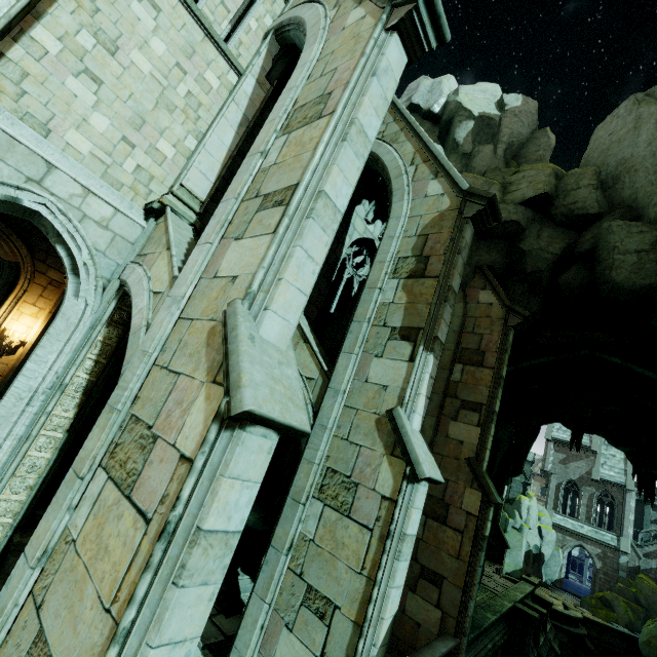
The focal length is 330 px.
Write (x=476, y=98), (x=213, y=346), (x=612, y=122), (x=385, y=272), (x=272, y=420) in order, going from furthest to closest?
(x=476, y=98) → (x=612, y=122) → (x=385, y=272) → (x=213, y=346) → (x=272, y=420)

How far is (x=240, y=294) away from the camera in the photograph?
3.83 meters

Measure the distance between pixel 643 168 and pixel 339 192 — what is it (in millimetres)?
12741

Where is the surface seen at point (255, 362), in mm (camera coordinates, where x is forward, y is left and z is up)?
(3154, 705, -330)

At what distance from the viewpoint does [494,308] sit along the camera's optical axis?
12539 mm

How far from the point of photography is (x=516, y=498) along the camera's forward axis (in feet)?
123

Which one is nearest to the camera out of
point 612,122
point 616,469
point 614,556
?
point 612,122

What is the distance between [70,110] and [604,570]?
54.3 metres

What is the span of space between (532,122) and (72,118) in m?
19.4

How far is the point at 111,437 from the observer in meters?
3.98

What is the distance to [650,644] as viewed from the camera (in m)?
23.1

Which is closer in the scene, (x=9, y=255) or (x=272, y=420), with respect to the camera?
(x=272, y=420)

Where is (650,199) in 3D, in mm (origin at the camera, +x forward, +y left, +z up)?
(10516, -10302, 4124)

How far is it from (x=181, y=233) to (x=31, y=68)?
12.7 ft

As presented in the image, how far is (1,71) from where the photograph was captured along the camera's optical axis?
587cm

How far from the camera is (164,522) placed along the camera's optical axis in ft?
9.29

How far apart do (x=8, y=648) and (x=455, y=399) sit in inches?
456

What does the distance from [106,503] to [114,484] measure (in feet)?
0.62

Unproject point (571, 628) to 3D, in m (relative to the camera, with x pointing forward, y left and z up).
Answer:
(23.17, -17.13, -21.18)

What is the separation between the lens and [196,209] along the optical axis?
8.05m

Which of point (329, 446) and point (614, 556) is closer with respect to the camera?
point (329, 446)

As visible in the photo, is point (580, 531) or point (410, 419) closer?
point (410, 419)

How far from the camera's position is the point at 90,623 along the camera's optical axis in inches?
110
